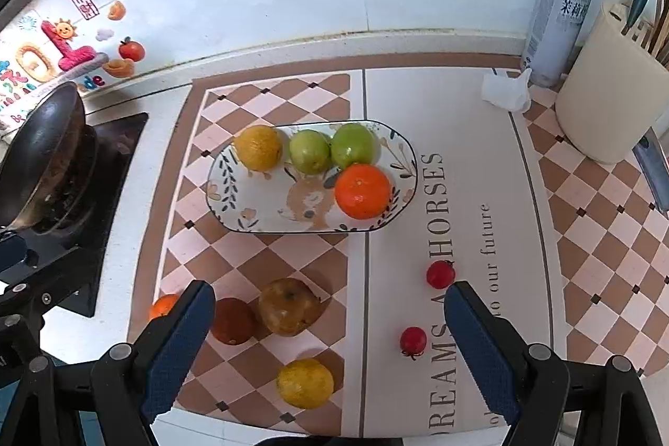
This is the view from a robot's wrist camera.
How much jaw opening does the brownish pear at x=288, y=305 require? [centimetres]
Around 6.2 centimetres.
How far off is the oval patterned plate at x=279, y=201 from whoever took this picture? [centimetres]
Around 41.8 centimetres.
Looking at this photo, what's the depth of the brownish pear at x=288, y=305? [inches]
Around 12.0 inches.
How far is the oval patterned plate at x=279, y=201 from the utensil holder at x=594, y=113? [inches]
Around 17.8 inches.
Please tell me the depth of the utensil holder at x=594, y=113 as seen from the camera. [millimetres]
Around 319 millimetres.
